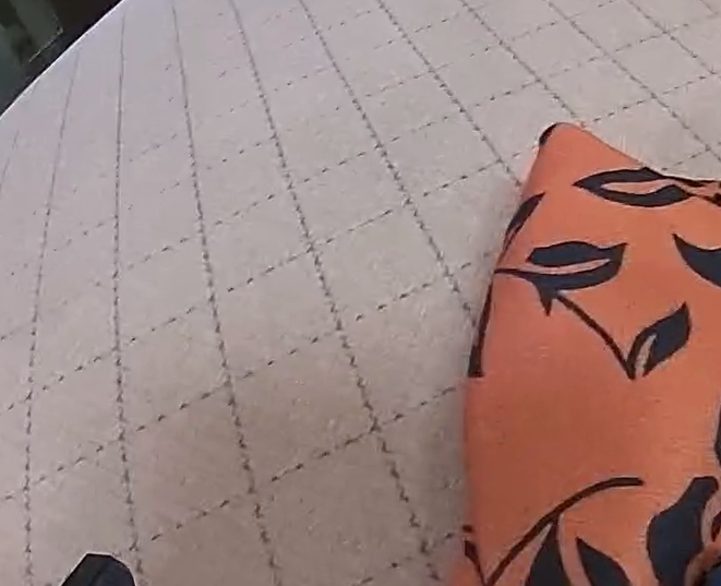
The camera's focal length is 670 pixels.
Input: is the point at (x=275, y=562) behind the point at (x=695, y=510) depth-wise
Output: Yes.
Input: is the point at (x=62, y=37) behind the point at (x=144, y=258) depth-wise
Output: Yes.
Input: is the point at (x=322, y=105) behind the point at (x=92, y=40) depth-wise
Output: No.
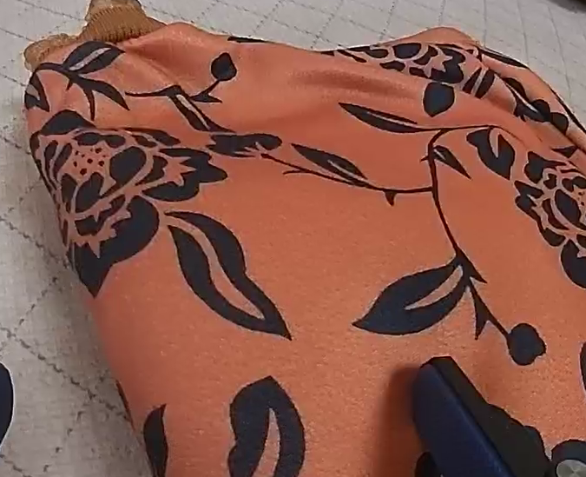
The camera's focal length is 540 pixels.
Input: is the point at (x=34, y=275) behind the point at (x=432, y=395) depth-wise
Output: Yes.
Input: is the point at (x=343, y=292) behind the point at (x=266, y=146) depth-wise
Output: No.
Input: is the point at (x=277, y=153) behind the point at (x=387, y=427) depth-wise
Output: Yes.
